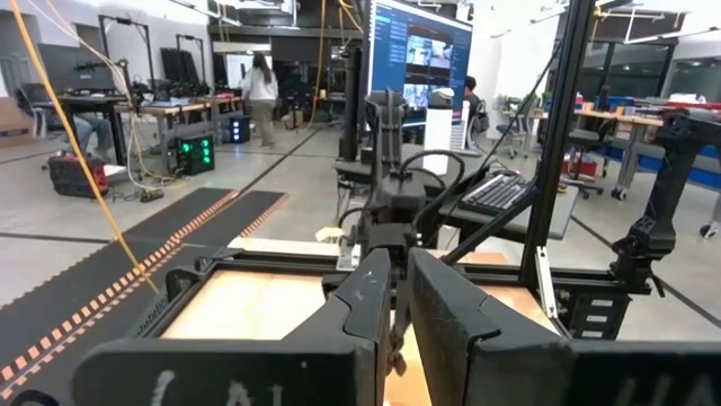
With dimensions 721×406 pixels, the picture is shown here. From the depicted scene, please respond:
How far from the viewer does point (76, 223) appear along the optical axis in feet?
9.55

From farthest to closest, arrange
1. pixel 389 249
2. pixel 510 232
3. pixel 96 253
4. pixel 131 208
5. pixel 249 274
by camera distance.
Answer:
pixel 131 208, pixel 96 253, pixel 510 232, pixel 249 274, pixel 389 249

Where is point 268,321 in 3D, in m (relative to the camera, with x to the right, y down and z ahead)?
(-0.173, 0.210, 0.665)

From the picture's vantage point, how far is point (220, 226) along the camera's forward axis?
9.780ft

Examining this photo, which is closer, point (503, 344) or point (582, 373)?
point (582, 373)

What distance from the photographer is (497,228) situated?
773mm

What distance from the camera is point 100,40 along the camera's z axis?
13.254 ft

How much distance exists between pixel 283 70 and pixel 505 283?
17.629 ft

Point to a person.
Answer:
(261, 96)

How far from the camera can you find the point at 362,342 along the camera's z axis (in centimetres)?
5.7

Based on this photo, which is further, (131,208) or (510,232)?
(131,208)

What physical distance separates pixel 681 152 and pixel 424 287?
850mm

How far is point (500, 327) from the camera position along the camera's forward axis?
0.06 metres

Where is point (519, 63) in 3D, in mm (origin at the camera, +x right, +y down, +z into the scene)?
(2078, -1897, 4818)

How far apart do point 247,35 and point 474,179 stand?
16.638ft

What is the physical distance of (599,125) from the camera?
12.966ft

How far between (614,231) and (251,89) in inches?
183.70

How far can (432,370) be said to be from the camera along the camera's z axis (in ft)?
0.27
